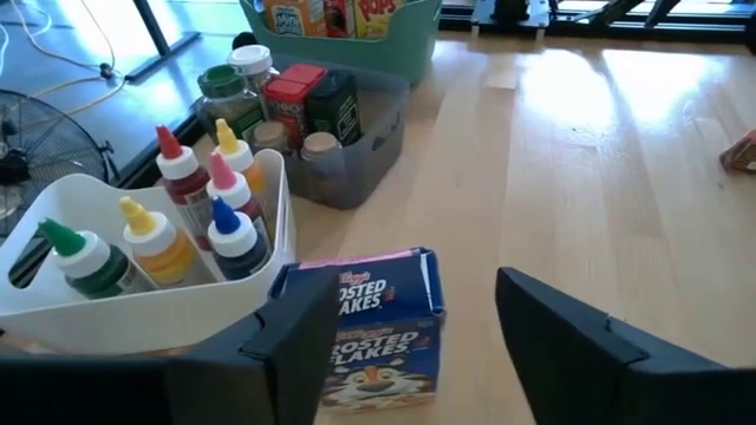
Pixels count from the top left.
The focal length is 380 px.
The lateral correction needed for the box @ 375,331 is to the left.
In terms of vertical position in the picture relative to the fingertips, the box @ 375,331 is further down.
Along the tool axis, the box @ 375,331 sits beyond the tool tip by 4.9 centimeters.
